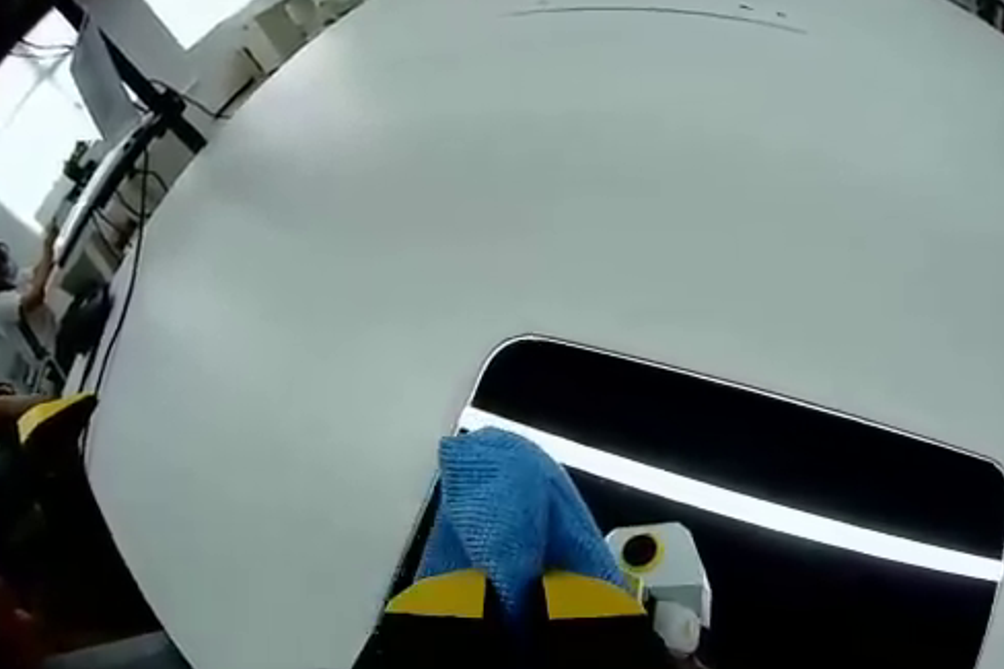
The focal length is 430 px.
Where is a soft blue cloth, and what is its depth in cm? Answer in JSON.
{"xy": [515, 519], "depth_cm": 10.5}
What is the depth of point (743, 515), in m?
0.12
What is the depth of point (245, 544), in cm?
17.9
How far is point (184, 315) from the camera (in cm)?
28.5
